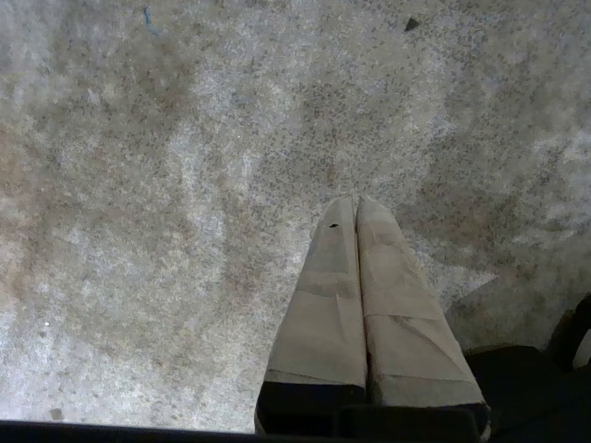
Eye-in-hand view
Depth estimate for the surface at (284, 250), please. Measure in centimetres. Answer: 47.6 cm.
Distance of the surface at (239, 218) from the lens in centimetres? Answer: 46.6 cm.
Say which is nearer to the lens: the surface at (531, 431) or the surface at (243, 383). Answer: The surface at (531, 431).
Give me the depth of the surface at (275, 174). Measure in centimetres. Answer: 44.6 cm.
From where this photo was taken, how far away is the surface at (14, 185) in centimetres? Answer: 47.7 cm.
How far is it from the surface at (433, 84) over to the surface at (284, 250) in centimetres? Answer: 23.5 cm.
